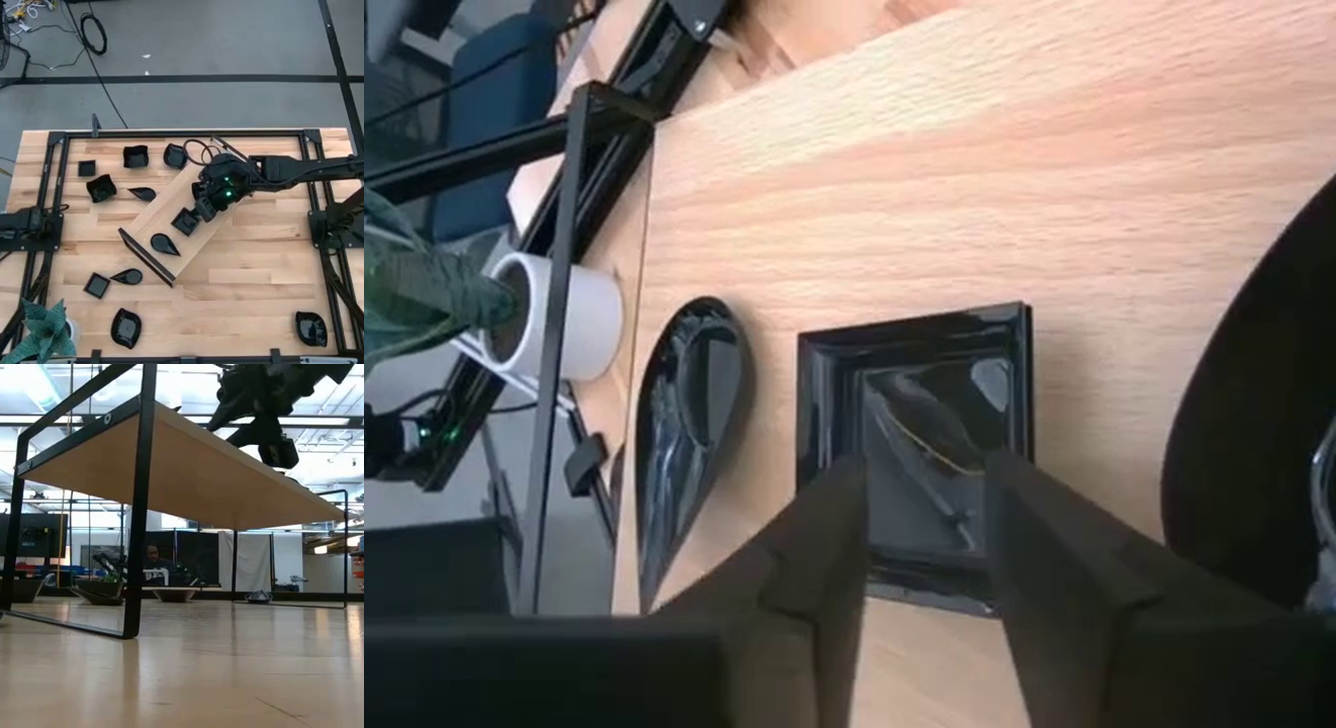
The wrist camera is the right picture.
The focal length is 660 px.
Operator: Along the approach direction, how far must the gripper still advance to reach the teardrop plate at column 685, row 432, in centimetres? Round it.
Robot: That'd be 9 centimetres.
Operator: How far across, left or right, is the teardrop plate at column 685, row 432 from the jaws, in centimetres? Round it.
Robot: About 7 centimetres to the left.
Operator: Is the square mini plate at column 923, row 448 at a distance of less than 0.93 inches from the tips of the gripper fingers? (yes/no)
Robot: no
